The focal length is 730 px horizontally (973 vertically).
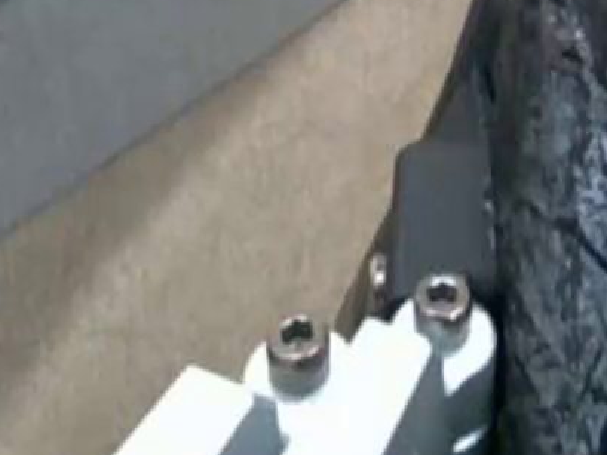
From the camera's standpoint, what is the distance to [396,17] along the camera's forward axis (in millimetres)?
748

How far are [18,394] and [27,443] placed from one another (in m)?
0.030

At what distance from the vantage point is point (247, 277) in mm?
603

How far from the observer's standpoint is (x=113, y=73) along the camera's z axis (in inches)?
23.45

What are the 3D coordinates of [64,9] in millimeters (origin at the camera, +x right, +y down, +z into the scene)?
(-161, -115, 532)

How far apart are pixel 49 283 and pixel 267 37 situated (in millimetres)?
250

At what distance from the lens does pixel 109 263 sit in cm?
60.8

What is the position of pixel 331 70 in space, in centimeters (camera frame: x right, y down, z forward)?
(3.1, -11.6, 71.1)

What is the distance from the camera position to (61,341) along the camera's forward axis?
578 millimetres

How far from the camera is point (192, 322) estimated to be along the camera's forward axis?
58.5 cm

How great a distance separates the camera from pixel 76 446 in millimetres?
543

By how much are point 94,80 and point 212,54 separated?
115 millimetres

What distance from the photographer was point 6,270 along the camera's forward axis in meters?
0.605

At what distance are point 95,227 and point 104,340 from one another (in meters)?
0.080

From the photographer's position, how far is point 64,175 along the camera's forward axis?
0.622m

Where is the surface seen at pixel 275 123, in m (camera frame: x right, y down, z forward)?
(-0.022, -0.072, 0.677)
